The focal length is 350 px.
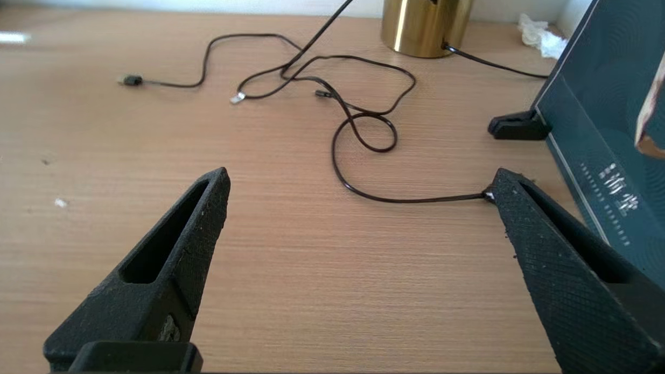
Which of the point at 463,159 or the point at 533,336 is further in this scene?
the point at 463,159

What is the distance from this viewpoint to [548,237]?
0.295 feet

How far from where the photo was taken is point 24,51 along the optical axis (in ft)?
1.59

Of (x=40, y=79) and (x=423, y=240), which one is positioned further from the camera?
(x=40, y=79)

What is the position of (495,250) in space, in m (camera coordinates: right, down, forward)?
(0.147, 0.057, 0.312)

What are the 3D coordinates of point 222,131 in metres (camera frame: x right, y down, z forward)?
(-0.124, -0.062, 0.395)

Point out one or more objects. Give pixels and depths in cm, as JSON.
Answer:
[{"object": "dark box", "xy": [607, 156], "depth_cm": 31.0}]

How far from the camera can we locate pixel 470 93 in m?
0.45

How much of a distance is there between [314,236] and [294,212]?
1.27 inches

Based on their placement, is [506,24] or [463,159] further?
[506,24]

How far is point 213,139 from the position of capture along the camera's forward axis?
38.7cm

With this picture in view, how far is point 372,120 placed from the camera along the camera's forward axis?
41.2 cm

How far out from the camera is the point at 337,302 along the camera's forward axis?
0.28m

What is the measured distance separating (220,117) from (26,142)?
206 millimetres

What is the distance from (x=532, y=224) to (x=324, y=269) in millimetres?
216

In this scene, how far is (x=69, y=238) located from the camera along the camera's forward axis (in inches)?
12.14

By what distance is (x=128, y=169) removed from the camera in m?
0.36

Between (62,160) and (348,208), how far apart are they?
30.1 cm
